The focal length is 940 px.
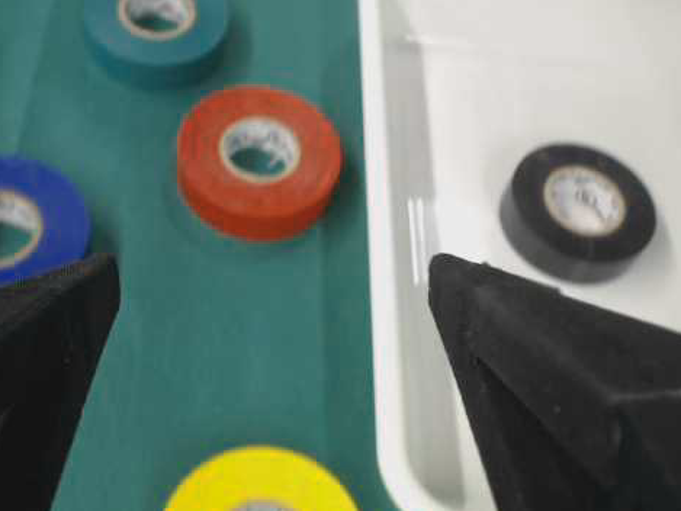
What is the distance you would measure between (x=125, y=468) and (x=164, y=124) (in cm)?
16.4

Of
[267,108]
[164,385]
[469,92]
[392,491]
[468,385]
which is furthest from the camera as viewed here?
[469,92]

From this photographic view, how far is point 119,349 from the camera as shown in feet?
1.199

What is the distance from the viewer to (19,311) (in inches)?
4.51

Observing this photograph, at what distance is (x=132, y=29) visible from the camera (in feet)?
1.419

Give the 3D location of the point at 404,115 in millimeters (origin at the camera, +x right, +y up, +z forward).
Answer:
(31, 68, 457)

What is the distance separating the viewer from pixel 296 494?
33.4 cm

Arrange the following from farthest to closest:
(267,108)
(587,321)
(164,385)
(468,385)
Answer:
(267,108), (164,385), (468,385), (587,321)

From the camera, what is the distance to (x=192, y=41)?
43.5 centimetres

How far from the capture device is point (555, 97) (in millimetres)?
485

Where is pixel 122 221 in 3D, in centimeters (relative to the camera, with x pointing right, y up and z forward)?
(-9.3, 1.5, 39.6)

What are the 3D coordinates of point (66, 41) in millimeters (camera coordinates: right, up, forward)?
(-132, 103, 444)

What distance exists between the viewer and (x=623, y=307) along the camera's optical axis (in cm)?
42.3

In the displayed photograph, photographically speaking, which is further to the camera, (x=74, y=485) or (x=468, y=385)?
(x=74, y=485)

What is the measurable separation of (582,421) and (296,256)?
0.311 metres

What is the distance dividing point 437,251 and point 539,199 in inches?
1.97

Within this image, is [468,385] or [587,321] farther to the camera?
[468,385]

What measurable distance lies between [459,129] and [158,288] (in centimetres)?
17.1

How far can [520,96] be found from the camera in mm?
481

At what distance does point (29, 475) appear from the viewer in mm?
120

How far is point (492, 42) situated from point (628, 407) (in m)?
0.425

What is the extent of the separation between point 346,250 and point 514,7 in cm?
16.5

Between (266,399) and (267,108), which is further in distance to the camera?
(267,108)
